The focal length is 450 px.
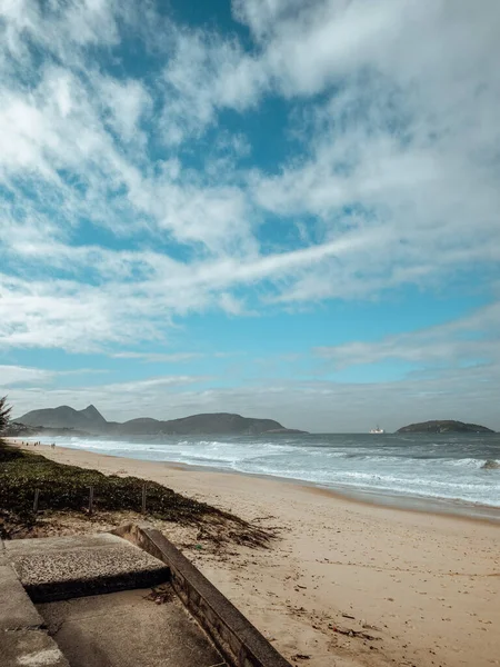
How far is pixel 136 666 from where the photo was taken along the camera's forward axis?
3238 mm

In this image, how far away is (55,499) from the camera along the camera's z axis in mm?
9695

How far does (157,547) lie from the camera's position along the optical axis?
5113 millimetres

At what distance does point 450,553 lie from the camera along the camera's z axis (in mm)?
10844

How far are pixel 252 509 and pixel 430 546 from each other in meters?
5.52

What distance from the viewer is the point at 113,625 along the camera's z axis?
375cm

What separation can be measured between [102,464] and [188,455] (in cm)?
1939

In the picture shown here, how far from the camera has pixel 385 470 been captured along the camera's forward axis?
3169cm

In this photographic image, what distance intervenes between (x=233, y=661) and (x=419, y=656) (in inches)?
120

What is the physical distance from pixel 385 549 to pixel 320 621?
18.9 ft

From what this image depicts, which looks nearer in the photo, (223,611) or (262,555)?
(223,611)

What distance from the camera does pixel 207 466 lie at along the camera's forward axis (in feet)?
117

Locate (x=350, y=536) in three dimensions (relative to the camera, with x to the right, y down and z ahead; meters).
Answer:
(2.66, 5.37, 11.80)

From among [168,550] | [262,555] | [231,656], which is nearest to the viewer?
[231,656]

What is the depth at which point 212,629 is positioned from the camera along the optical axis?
364cm

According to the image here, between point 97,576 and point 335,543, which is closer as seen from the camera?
point 97,576

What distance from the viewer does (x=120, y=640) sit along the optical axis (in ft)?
11.6

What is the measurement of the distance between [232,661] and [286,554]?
6466mm

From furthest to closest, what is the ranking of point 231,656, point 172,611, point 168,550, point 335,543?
1. point 335,543
2. point 168,550
3. point 172,611
4. point 231,656

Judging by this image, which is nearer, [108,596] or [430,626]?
[108,596]

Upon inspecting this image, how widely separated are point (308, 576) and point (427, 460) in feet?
119

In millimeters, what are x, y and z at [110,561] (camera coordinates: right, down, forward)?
(-1487, 2435, 4754)

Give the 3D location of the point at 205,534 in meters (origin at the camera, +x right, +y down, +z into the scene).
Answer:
(-0.95, 4.25, 9.45)
